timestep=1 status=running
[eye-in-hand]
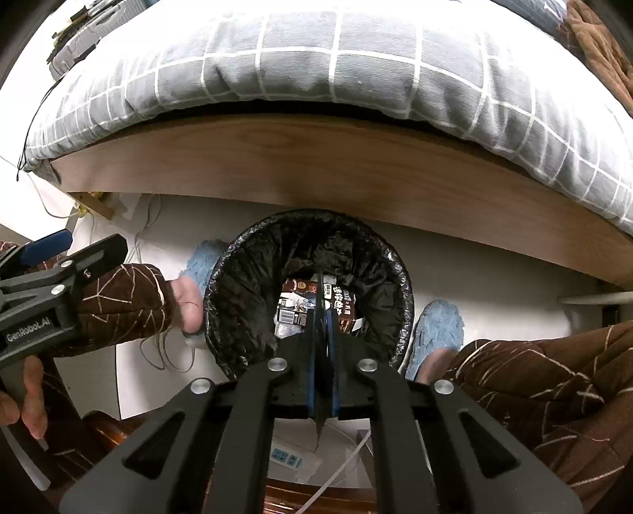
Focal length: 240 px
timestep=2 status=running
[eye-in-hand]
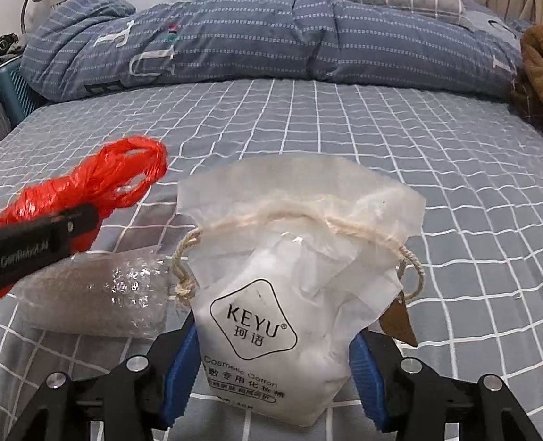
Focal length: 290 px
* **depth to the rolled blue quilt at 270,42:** 581 mm
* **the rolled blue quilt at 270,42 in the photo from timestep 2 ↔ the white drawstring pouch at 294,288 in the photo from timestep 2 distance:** 649 mm
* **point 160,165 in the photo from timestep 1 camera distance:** 278 mm
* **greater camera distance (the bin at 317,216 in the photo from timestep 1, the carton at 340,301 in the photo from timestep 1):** The carton
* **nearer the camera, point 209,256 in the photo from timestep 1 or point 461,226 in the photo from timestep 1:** Point 461,226 in the photo from timestep 1
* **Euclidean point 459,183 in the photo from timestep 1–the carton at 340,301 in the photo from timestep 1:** 330 mm
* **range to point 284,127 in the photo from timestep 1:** 194 mm
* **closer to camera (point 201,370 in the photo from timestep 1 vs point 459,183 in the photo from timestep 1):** Point 459,183 in the photo from timestep 1
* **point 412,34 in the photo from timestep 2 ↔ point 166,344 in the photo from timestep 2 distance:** 759 mm
